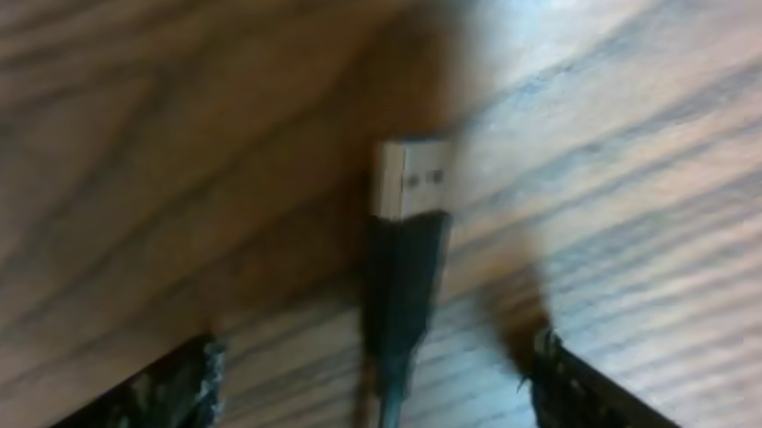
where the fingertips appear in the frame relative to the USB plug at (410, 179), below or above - below
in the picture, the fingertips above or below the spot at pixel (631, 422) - above
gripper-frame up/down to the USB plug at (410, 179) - 4 centimeters up
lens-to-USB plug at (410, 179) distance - 8 centimeters
